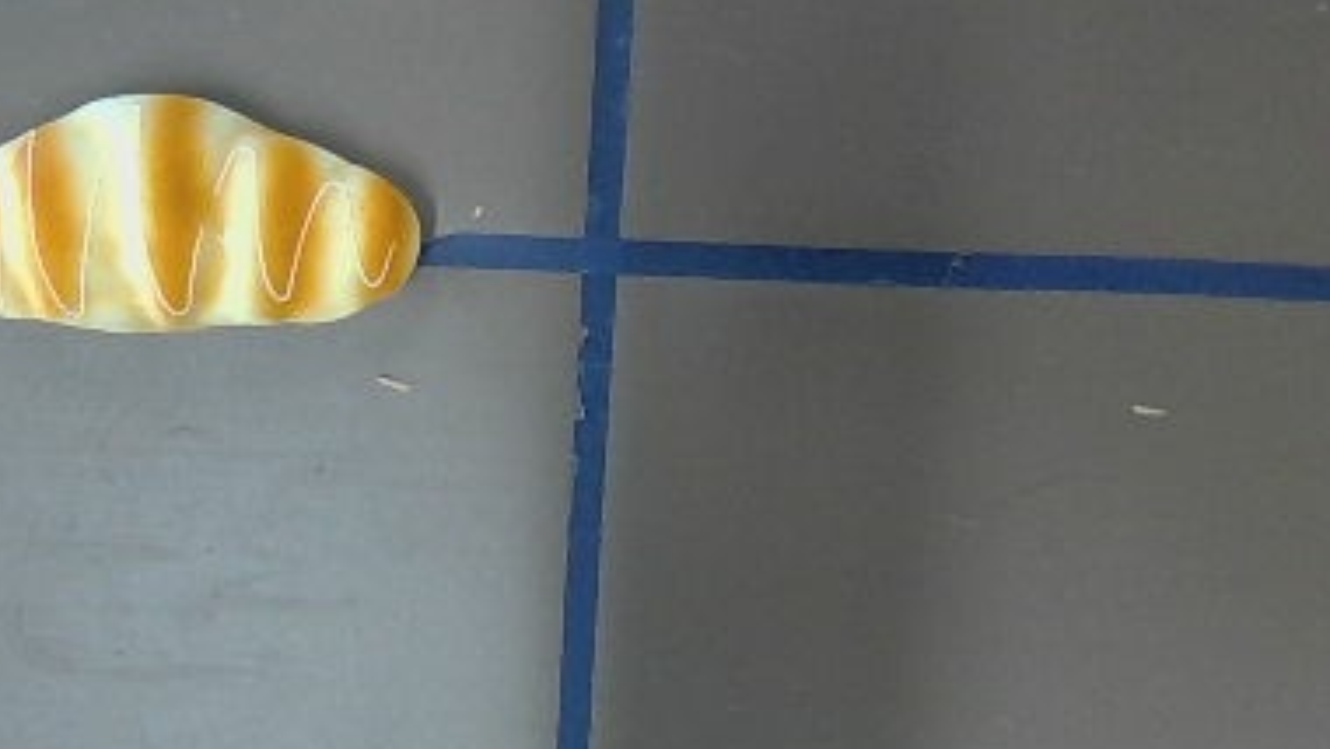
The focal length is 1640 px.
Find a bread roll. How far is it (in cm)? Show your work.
Position in the image: (166, 215)
Edges: (164, 96), (164, 330)
Span in the image = 330 - 96 = 234 px
Actual span ~ 6.0 cm
Depth = focal length * actual span / span in the image = 1640 * 6.0 / 234 = 42.1 cm
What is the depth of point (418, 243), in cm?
44.9
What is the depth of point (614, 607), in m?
0.485
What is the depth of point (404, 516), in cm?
47.8
